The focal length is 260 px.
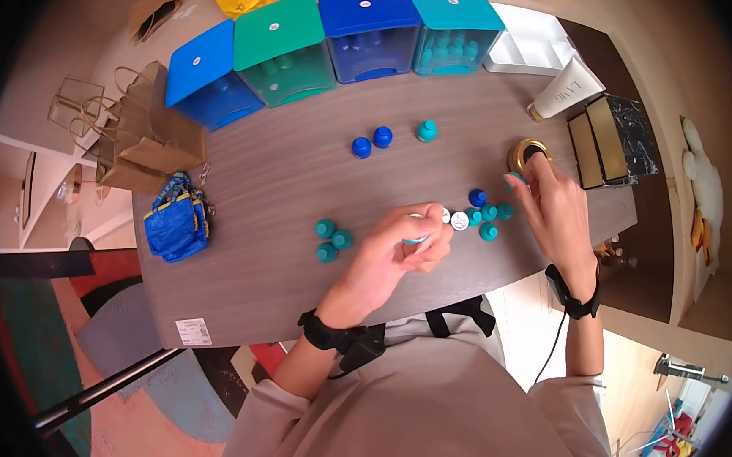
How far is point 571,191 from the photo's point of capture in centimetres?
21.9

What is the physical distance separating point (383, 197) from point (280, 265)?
0.175 meters

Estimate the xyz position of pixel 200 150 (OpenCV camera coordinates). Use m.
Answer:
(-0.280, -0.129, 0.357)

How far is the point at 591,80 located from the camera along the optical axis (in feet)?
0.630

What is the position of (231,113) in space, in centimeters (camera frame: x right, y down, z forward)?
(-22.2, -18.5, 35.4)

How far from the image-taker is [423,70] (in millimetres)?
345

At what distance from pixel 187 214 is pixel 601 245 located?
3.928ft

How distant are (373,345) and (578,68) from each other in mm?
426

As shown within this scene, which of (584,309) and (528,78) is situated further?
(528,78)

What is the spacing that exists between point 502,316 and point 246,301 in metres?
1.084

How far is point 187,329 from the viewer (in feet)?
1.188

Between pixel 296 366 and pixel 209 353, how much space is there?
53.2cm

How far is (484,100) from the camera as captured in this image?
13.79 inches

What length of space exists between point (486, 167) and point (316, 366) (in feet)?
1.193

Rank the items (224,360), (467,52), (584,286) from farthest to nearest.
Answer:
(224,360) → (467,52) → (584,286)

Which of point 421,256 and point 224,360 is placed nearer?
point 421,256

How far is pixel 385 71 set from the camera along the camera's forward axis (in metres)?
0.348

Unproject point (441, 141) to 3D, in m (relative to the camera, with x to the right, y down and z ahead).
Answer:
(0.108, -0.126, 0.350)

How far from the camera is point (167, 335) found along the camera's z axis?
0.362 metres

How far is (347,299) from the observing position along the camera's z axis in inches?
9.80

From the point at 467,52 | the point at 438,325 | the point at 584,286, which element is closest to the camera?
the point at 584,286

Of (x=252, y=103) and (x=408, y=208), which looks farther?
(x=252, y=103)

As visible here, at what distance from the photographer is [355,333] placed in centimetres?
27.8
